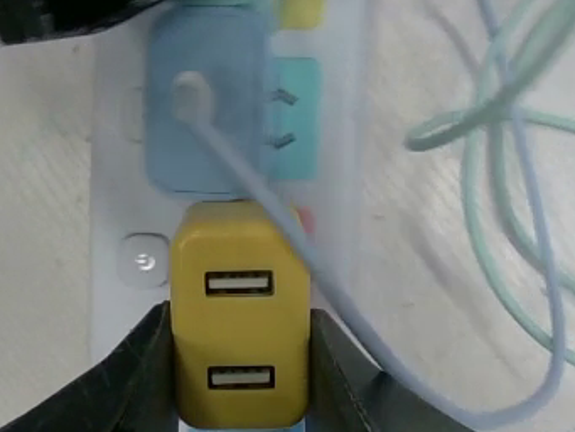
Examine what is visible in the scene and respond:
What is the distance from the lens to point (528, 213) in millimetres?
213

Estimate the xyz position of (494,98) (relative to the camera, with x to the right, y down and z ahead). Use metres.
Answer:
(0.064, -0.036, 0.212)

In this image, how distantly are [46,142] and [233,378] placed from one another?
0.133m

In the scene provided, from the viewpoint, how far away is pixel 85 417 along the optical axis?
82 mm

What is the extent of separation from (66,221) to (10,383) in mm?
62

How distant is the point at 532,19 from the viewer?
8.26 inches

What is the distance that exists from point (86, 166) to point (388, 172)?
101 mm

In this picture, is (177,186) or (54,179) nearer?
(177,186)

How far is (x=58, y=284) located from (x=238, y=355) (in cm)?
12.2

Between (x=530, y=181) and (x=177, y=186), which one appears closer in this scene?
(x=177, y=186)

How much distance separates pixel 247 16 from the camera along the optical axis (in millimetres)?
142

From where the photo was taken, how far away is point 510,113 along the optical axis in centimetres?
21.2

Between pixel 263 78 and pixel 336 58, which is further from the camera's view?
pixel 336 58

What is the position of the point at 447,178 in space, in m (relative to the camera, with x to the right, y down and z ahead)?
(0.050, -0.012, 0.214)

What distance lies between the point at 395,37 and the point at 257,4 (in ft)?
0.267

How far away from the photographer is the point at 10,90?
223 millimetres

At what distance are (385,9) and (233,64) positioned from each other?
8.8 cm

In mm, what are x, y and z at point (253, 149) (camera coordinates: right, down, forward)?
(-7, -14, 143)

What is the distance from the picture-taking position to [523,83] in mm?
211

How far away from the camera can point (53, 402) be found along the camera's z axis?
87 millimetres

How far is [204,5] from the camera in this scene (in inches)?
5.60
